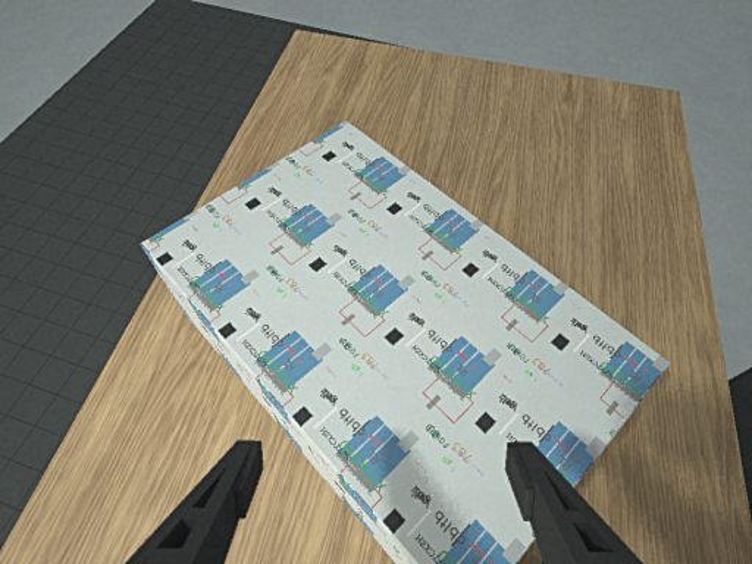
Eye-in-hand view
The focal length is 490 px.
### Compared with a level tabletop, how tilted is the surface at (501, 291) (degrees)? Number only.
0

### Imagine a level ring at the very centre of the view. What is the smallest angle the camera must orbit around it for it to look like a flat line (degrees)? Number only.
58

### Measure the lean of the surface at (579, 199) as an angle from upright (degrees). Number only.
90

